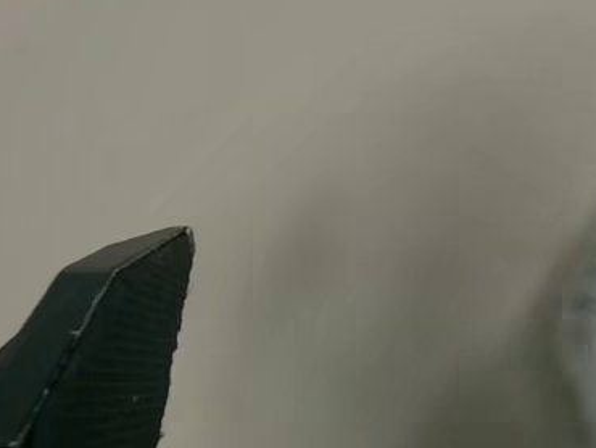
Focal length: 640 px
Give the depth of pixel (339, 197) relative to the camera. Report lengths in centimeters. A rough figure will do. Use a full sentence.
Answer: The estimated depth of pixel (339, 197) from the camera is 17 cm.
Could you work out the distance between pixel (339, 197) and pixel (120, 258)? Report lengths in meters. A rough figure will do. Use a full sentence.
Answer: The estimated distance from pixel (120, 258) to pixel (339, 197) is 0.10 m.
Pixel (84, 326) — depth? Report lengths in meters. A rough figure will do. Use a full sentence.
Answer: Pixel (84, 326) has a depth from the camera of 0.07 m.
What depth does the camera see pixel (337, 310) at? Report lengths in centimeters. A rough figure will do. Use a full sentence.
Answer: The estimated depth of pixel (337, 310) from the camera is 16 cm.
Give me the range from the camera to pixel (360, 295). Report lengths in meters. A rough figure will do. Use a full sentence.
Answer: Looking through the camera, pixel (360, 295) is about 0.16 m away.
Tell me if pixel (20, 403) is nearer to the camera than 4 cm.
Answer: No.
